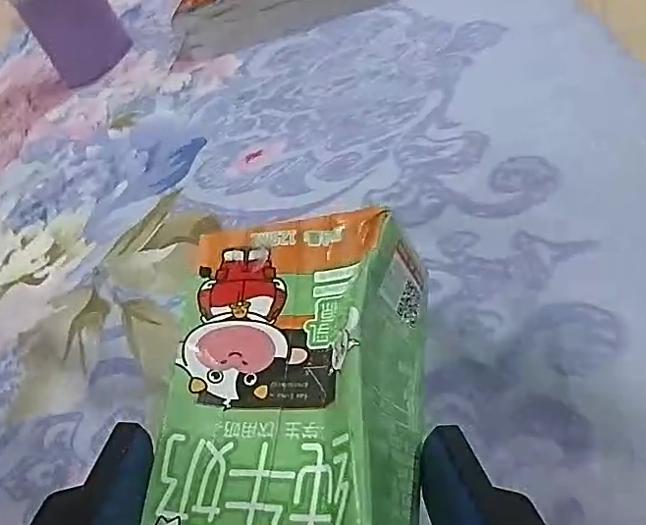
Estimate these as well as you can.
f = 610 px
### How far away from the viewer does the green milk carton @ (291, 422) sit? (Use "missing" if it's out of view.)
99 millimeters.

